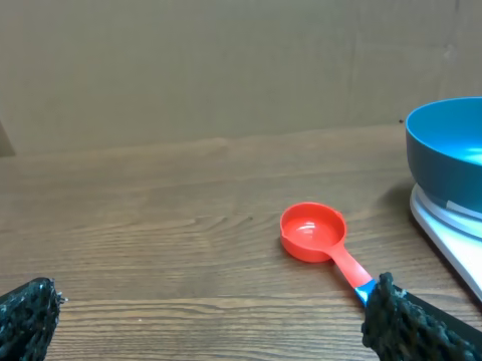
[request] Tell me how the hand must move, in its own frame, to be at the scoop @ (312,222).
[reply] right 102 millimeters, down 121 millimeters and forward 223 millimeters
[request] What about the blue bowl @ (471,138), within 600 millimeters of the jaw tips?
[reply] yes
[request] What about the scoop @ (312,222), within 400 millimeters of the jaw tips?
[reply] yes
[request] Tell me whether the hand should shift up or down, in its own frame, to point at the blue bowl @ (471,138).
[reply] down
